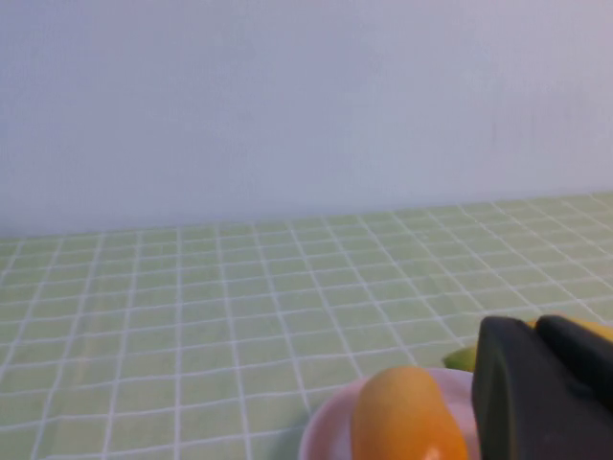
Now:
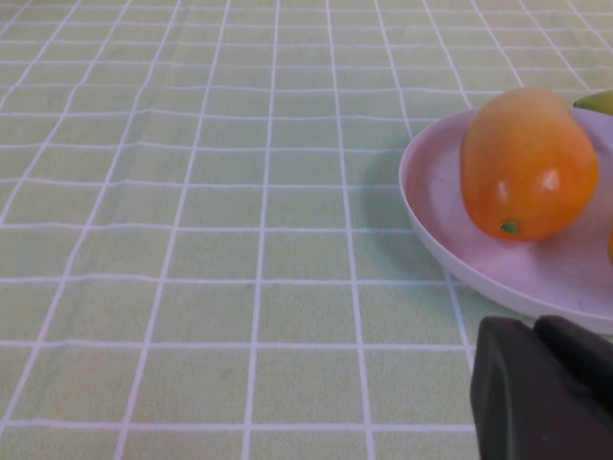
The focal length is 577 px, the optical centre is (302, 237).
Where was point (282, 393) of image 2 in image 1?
out of view
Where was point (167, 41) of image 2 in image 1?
[75, 335]
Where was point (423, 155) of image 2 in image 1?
[320, 435]
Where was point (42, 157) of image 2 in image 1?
out of view
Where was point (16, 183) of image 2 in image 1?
out of view
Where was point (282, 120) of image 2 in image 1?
[188, 408]
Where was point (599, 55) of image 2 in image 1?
[458, 300]
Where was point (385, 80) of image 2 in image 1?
[281, 349]
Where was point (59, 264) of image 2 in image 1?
out of view
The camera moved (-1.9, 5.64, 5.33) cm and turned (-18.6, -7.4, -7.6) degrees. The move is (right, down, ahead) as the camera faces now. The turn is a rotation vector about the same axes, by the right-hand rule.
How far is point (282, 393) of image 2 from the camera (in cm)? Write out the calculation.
Same point in image 1: out of view, so can't triangulate
Depth by eye ≈ 24.5 cm
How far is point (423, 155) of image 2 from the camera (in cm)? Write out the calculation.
Same point in image 1: (320, 435)
Lens distortion: small
Without the rotation = (320, 435) rotated by (18.6, 7.4, 7.6) degrees = (379, 247)
Shift in y = 247 - 155 = 92 px
Pixels from centre = 247 - 237 = 10 px
Depth = (focal length × move down - pixels from centre × move ahead) / shift = (577 × 5.64 - 10 × 5.33) / 92 = (3254.28 - 53.3) / 92 = 3200.98 / 92 = 34.8 cm
